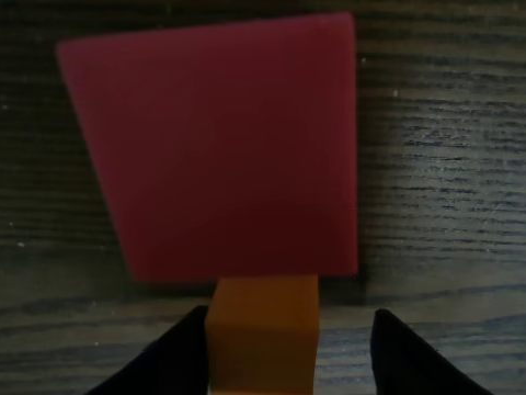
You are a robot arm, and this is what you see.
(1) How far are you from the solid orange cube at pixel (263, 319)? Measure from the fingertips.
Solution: 18 mm.
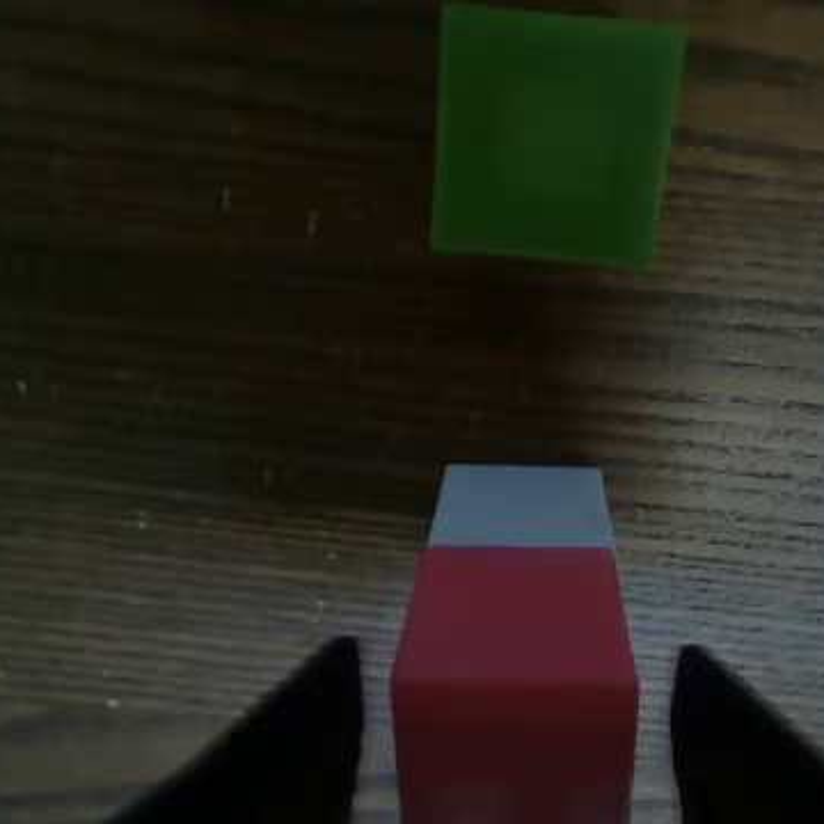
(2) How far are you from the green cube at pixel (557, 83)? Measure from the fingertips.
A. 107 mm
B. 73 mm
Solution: B
